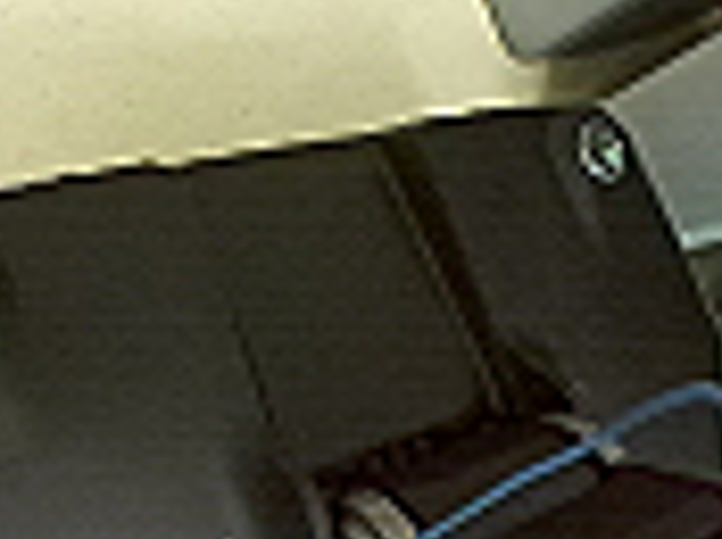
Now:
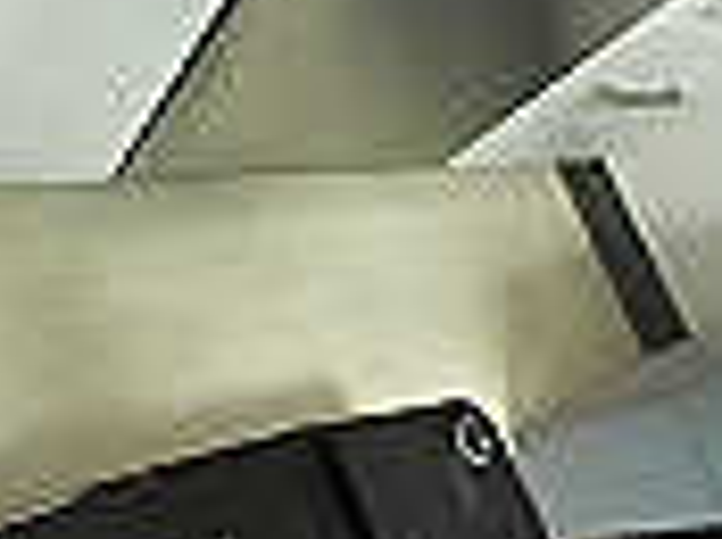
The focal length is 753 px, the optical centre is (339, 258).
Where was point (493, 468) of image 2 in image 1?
[624, 186]
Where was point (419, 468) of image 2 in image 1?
[525, 171]
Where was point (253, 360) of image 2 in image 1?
[326, 76]
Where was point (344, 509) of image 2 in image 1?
[425, 219]
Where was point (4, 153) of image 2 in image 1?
out of view
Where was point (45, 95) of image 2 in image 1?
out of view
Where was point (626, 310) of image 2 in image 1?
out of view
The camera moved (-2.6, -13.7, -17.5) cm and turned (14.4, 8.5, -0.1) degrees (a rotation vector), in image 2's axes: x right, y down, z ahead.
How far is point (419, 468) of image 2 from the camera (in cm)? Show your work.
Same point in image 1: (525, 171)
Lens distortion: small
Without the rotation = (525, 171) rotated by (-14.4, -8.5, 0.1) degrees = (410, 362)
Parallax in y = 362 - 468 = -106 px
Pixels from centre = 362 - 258 = 104 px
Depth = (focal length * move down - pixels from centre * move ahead) / parallax = (753 * (-13.7) - 104 * (-17.5)) / (-106) = (-10316.1 - (-1820)) / (-106) = -8496.1 / (-106) = 80.2 cm
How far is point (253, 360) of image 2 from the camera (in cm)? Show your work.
Same point in image 1: (326, 76)
Lens distortion: small
Without the rotation = (326, 76) rotated by (-14.4, -8.5, 0.1) degrees = (215, 268)
Parallax in y = 268 - 360 = -92 px
Pixels from centre = 268 - 258 = 10 px
Depth = (focal length * move down - pixels from centre * move ahead) / parallax = (753 * (-13.7) - 10 * (-17.5)) / (-92) = (-10316.1 - (-175)) / (-92) = -10141.1 / (-92) = 110.2 cm
